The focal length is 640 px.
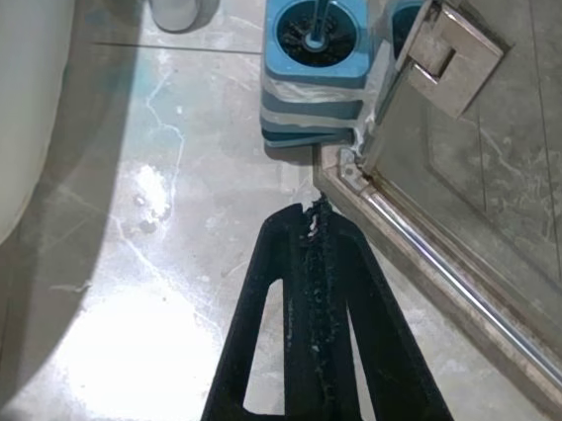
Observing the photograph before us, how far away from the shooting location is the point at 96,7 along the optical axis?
2.629ft

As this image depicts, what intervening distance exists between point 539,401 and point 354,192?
276mm

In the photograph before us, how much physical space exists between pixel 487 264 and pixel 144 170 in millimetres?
377

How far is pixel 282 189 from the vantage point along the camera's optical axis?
2.337ft

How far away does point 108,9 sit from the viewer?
2.631 ft

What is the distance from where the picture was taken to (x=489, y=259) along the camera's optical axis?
0.60 m

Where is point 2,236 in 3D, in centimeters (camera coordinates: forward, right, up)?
(66.0, -29.8, -2.8)

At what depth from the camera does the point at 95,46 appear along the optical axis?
77.9 cm

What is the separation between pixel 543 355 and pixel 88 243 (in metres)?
0.48

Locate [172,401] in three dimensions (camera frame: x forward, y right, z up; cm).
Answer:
(62.0, -11.0, -19.2)

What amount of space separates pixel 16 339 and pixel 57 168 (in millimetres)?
198

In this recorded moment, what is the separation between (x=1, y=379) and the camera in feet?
2.03

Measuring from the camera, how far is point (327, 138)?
68.3cm

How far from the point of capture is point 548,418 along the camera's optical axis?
2.073 ft

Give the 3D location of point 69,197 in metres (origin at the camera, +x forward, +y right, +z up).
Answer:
(0.701, -0.238, 0.015)

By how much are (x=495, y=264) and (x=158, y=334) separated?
1.110 ft

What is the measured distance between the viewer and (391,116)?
1.893 ft
